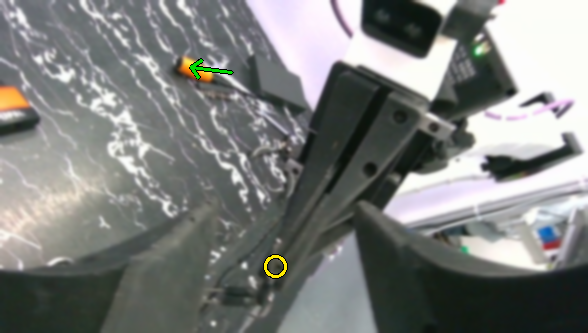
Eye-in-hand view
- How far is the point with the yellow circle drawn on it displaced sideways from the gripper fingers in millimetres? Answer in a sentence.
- I'd say 5 mm left.
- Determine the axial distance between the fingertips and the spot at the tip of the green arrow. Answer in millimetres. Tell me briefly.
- 382 mm along the approach axis.
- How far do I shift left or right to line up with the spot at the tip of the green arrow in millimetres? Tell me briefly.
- Something like 166 mm left.
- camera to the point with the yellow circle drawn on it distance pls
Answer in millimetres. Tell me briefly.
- Depth: 160 mm.
